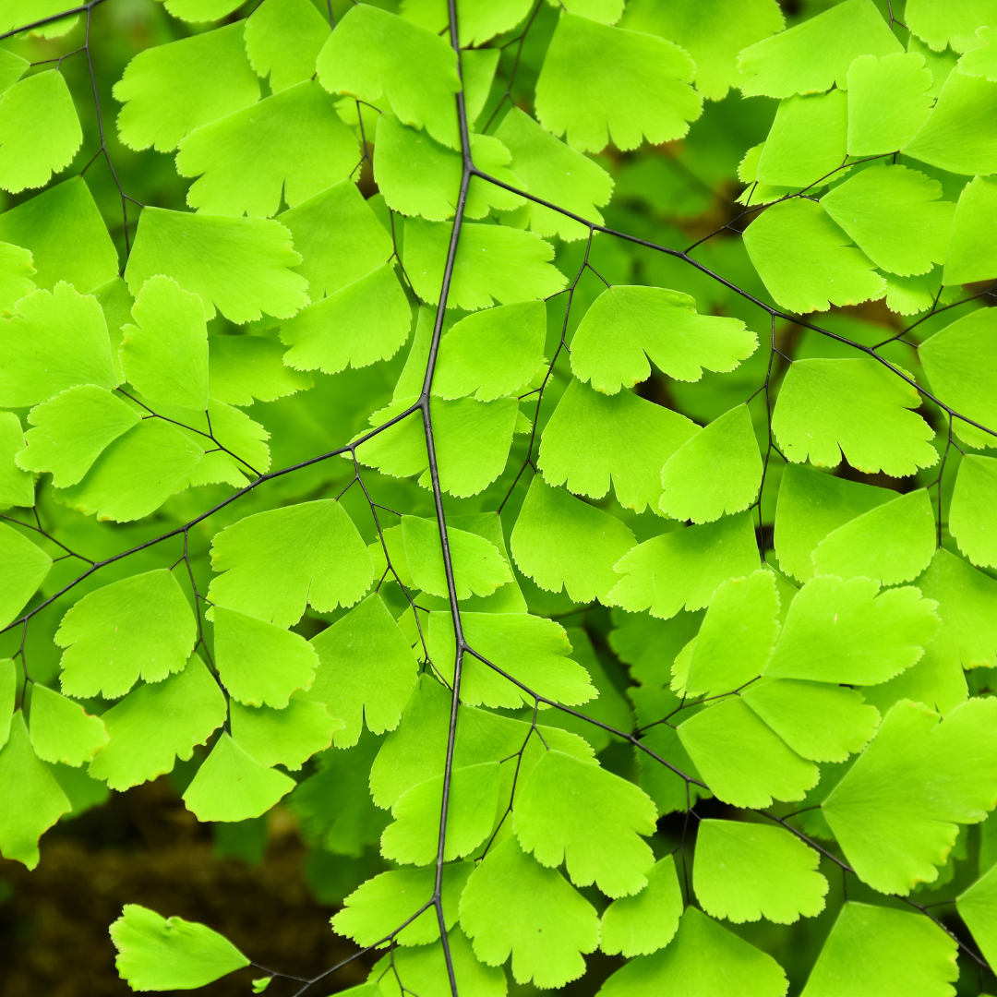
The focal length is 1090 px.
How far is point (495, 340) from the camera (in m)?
0.090
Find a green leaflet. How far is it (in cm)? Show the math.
Position in the image: (653, 337)
Endpoints: (571, 343), (755, 337)
Apparent span = sqrt((755 - 571)**2 + (343 - 337)**2) = 184 px
Actual span ~ 1.5 cm
Distance = focal length * actual span / apparent span = 1090 * 1.5 / 184 = 8.9 cm
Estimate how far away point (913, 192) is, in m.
0.089
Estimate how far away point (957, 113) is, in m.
0.089
